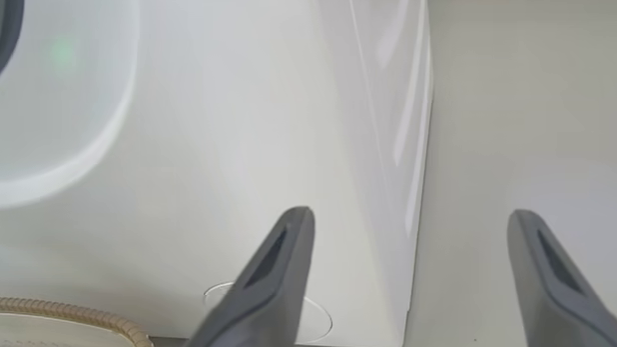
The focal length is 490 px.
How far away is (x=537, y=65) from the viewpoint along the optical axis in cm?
68.2

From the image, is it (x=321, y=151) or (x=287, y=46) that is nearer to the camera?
(x=287, y=46)

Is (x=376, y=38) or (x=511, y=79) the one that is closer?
(x=376, y=38)

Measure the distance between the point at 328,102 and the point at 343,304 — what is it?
0.625 ft

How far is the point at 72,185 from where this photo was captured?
333 millimetres

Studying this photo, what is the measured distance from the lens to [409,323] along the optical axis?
0.456m

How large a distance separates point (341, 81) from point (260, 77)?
0.037m

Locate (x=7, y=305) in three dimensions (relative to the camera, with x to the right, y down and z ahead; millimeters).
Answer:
(-226, 99, 418)

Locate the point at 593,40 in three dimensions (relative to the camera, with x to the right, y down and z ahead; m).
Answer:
(0.442, -0.206, 0.698)

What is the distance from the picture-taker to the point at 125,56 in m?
0.257

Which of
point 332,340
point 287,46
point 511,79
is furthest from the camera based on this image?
point 511,79

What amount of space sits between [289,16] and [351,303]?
0.232 metres

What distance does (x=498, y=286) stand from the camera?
45.8 centimetres

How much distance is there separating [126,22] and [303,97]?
90 millimetres

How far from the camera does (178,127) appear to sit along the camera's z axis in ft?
0.881

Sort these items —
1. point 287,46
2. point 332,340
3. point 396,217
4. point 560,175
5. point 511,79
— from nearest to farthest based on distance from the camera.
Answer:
point 287,46 → point 396,217 → point 332,340 → point 560,175 → point 511,79

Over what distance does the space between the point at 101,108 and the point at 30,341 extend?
0.818 ft

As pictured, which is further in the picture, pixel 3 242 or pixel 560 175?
pixel 560 175

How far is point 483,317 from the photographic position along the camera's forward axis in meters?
0.441

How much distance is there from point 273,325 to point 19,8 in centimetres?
25.6

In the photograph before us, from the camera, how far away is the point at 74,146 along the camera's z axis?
0.325m

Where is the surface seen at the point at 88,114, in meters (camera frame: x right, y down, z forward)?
(-0.124, -0.034, 0.303)

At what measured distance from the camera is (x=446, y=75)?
2.350ft
